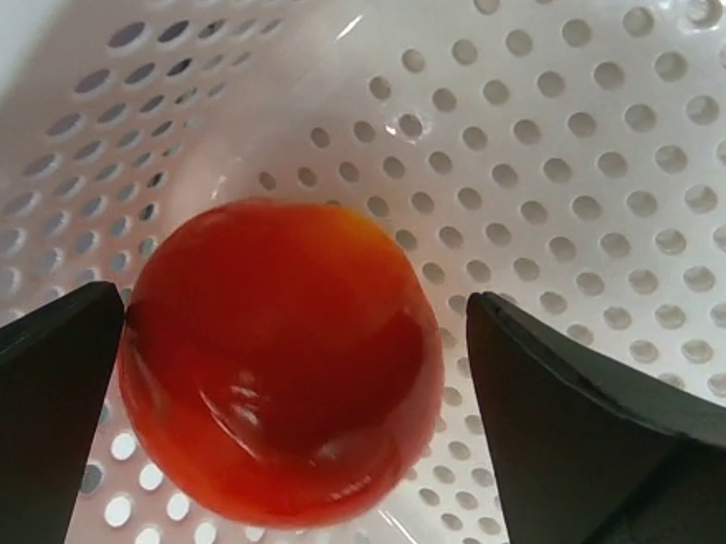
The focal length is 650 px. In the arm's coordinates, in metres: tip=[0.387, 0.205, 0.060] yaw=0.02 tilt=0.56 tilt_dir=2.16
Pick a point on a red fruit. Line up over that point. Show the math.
Red fruit: pixel (280, 369)
Where the gripper would land: (290, 302)
Offset right in the image ≈ 0.007 m
Offset up in the image ≈ -0.001 m
Image right, in the arm's axes = (cos(yaw), sin(yaw)) = (cos(0.02), sin(0.02)) = (1.000, 0.020)
Image up, in the arm's axes = (-sin(yaw), cos(yaw)) = (-0.020, 1.000)
Move = offset right × image right + offset up × image up = 0.007 × (1.000, 0.020) + (-0.001) × (-0.020, 1.000) = (0.007, -0.001) m
New position = tip + move = (0.387, 0.205) + (0.007, -0.001) = (0.394, 0.204) m
Length of the move = √(0.007² + (-0.001)²) = 0.007 m
Lined up before the move (within 0.02 m)? 0.007 < 0.02, so yes
